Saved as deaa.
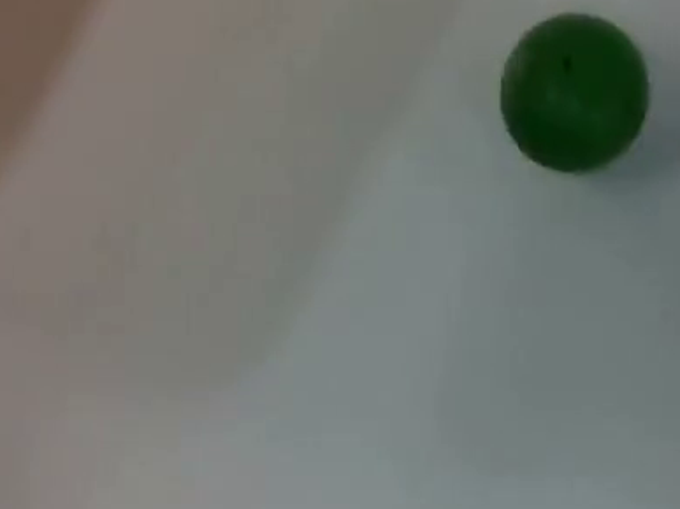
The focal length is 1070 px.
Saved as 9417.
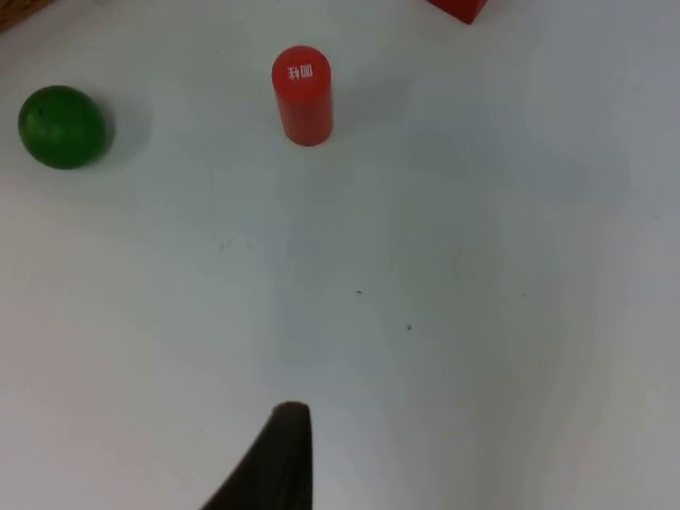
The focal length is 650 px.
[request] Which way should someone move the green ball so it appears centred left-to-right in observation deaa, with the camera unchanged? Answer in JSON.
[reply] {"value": "left"}
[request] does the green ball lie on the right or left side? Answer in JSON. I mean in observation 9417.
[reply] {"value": "left"}
